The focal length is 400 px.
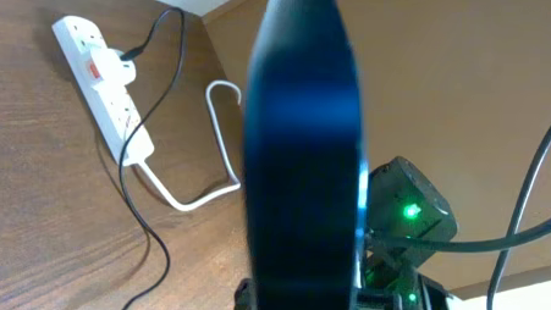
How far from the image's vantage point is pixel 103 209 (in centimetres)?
49.7

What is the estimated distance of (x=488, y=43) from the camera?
75.1 centimetres

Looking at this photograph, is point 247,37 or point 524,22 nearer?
point 524,22

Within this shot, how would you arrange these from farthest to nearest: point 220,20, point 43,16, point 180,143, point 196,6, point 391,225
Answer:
point 220,20 > point 196,6 > point 180,143 > point 43,16 > point 391,225

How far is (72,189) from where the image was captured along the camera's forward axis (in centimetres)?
47.0

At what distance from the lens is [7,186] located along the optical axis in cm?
40.5

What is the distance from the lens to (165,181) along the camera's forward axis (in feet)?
2.056

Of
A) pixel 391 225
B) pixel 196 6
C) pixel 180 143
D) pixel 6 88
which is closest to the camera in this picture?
pixel 391 225

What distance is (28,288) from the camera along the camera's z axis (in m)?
0.384

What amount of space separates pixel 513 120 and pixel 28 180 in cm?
79.3

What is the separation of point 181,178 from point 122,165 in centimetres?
12.9

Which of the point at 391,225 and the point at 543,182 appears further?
the point at 543,182

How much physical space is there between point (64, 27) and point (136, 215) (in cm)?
26.2

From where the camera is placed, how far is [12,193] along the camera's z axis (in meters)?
0.407

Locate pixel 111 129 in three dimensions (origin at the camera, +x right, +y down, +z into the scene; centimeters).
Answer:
(-21.4, -3.3, 53.9)

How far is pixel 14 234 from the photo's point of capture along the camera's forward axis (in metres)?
0.392

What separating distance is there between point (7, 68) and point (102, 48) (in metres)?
0.107

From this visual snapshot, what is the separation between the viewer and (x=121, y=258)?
0.492 m

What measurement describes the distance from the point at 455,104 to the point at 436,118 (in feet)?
0.151

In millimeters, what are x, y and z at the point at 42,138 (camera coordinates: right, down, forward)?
(-259, -18, 461)

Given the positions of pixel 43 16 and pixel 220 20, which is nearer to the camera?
pixel 43 16

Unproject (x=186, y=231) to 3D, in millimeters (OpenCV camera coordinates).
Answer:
(-136, 118, 624)

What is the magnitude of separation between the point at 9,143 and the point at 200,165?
13.39 inches
